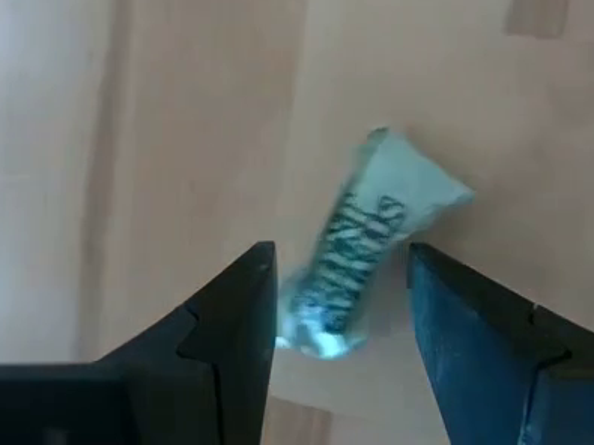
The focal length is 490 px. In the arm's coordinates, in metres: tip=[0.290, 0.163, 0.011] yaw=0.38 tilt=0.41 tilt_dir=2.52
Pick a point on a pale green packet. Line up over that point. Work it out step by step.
Pale green packet: pixel (400, 190)
Going straight down, the gripper lands at: (344, 263)
Gap right in the picture ≈ 0.012 m
Gap up in the picture ≈ 0.017 m
Picture right, in the arm's axes = (cos(yaw), sin(yaw)) = (cos(0.38), sin(0.38)) = (0.929, 0.371)
Picture up, in the arm's axes = (-sin(yaw), cos(yaw)) = (-0.371, 0.929)
Move = gap right * picture right + gap up * picture up = 0.012 * (0.929, 0.371) + 0.017 * (-0.371, 0.929) = (0.005, 0.020) m
Target = tip + move = (0.290, 0.163) + (0.005, 0.020) = (0.295, 0.183) m
Distance to move = sqrt(0.005^2 + 0.020^2) = 0.021 m
Lined up to begin with (within 0.02 m)? 0.021 >= 0.02, so no
